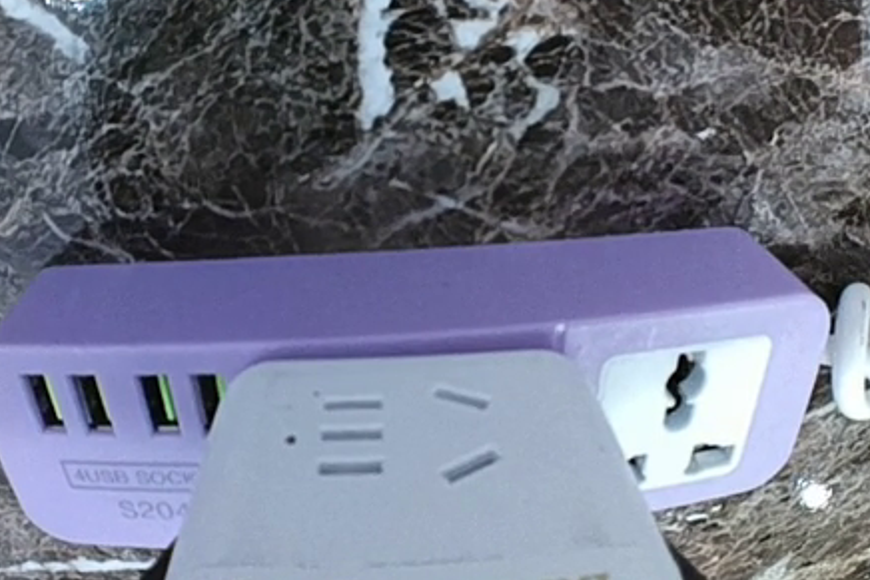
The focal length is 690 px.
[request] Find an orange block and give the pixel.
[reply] I can't answer that: there isn't an orange block in the photo.
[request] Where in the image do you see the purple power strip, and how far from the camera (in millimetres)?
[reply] (390, 313), 108 mm
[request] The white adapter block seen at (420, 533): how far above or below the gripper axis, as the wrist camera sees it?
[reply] up 24 mm
